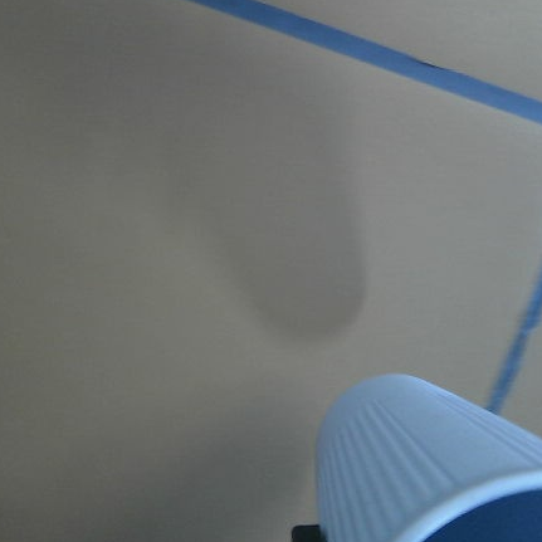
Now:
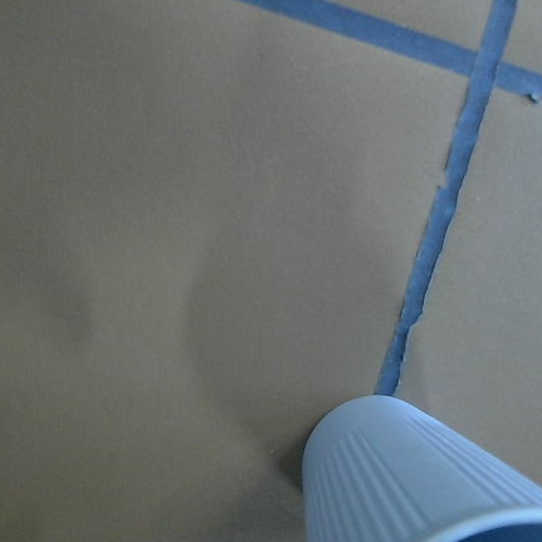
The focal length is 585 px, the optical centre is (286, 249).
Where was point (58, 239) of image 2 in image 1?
[276, 253]
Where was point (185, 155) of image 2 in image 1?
[371, 195]
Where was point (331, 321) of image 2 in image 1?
[470, 323]
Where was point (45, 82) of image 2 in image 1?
[276, 140]
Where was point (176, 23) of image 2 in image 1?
[372, 98]
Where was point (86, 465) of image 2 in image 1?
[283, 418]
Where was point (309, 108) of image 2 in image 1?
[466, 163]
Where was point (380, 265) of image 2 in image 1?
[510, 283]
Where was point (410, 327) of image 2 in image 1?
[530, 331]
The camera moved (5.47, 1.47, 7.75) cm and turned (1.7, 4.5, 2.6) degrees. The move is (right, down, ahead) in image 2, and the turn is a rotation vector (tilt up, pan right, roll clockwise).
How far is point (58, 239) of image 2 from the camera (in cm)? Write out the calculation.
Same point in image 1: (276, 253)
Lens distortion: small
With the camera's turn undone = (276, 253) rotated by (-1.7, -4.5, -2.6) degrees = (230, 272)
Disparity in x = 230 - 58 = 172 px
Pixels from centre = 230 - 286 = -56 px
Depth = (focal length × move right - pixels from centre × move ahead) / disparity = (585 × 5.47 - (-56) × 7.75) / 172 = (3199.95 - (-434)) / 172 = 3633.95 / 172 = 21.1 cm
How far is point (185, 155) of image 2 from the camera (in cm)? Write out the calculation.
Same point in image 1: (371, 195)
Lens distortion: small
With the camera's turn undone = (371, 195) rotated by (-1.7, -4.5, -2.6) degrees = (322, 210)
Disparity in x = 322 - 185 = 137 px
Pixels from centre = 322 - 286 = 36 px
Depth = (focal length × move right - pixels from centre × move ahead) / disparity = (585 × 5.47 - 36 × 7.75) / 137 = (3199.95 - 279) / 137 = 2920.95 / 137 = 21.3 cm
